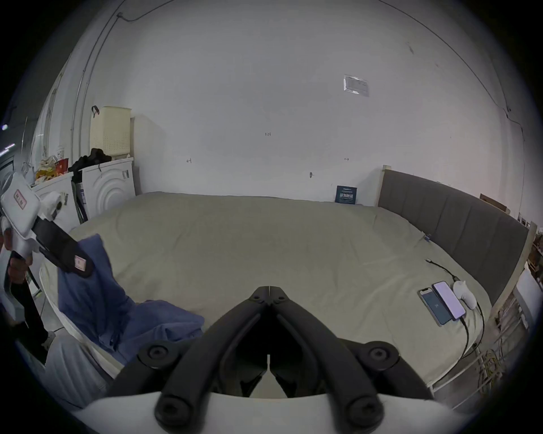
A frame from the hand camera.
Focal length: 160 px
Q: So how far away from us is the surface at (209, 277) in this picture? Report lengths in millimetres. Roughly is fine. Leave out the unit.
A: 377
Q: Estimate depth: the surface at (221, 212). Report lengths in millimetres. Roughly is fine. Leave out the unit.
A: 818
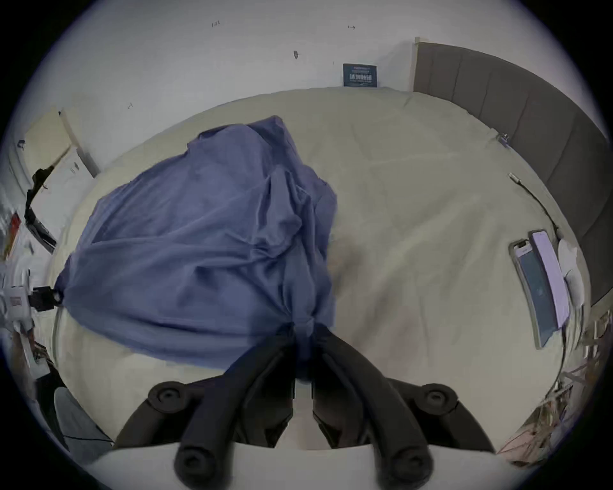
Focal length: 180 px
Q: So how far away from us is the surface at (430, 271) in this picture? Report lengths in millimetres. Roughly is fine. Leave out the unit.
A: 131
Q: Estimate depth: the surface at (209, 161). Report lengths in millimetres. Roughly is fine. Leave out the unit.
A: 220
